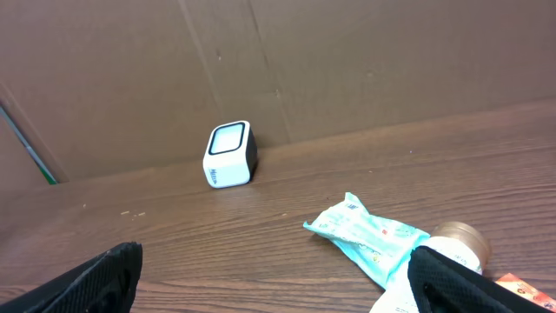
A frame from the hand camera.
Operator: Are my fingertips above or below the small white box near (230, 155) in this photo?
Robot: below
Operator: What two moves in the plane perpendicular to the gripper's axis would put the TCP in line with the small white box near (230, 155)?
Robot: left 8.6 centimeters, down 14.8 centimeters
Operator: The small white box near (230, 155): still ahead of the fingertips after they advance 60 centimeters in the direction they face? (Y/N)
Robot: N
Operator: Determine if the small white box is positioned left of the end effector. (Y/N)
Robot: Y
